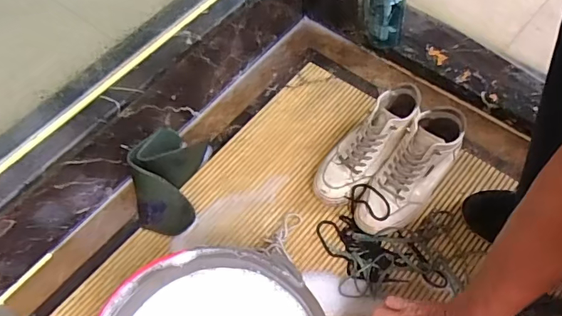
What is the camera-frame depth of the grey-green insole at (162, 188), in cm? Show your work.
Opposite edges: (169, 127), (169, 236)
True size across the line of sight ≈ 19.4 cm
Apparent size = 236 - 127 = 109 px
Focal length ≈ 430 px
Depth = focal length · true size / apparent size = 430 · 19.4 / 109 = 76.5 cm
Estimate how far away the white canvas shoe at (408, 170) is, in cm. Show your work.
Opposite edges: (462, 114), (362, 230)
True size across the line of sight ≈ 25.2 cm
Apparent size = √((462 - 362)² + (230 - 114)²) = 153 px
Depth = focal length · true size / apparent size = 430 · 25.2 / 153 = 70.8 cm
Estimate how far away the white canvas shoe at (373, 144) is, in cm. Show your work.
Opposite edges: (417, 89), (319, 198)
True size across the line of sight ≈ 25.5 cm
Apparent size = √((417 - 319)² + (198 - 89)²) = 147 px
Depth = focal length · true size / apparent size = 430 · 25.5 / 147 = 74.6 cm
